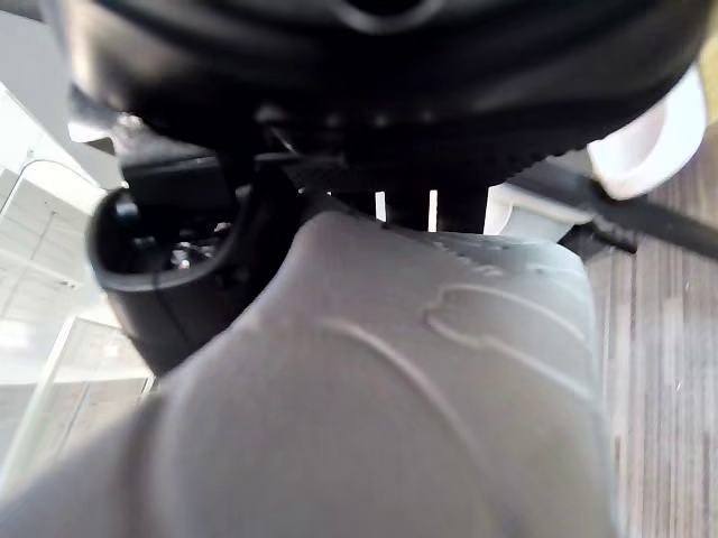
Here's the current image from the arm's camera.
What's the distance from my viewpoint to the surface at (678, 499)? Depth: 562 millimetres.
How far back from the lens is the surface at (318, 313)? Maybe 63 millimetres.
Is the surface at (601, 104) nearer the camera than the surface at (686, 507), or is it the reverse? The surface at (601, 104) is the nearer one.
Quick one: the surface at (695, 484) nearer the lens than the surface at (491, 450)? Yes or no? no
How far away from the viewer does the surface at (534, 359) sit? About 65 millimetres.
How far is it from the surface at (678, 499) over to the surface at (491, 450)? Roughly 809 millimetres.
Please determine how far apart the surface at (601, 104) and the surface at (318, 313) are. About 56 millimetres apart.
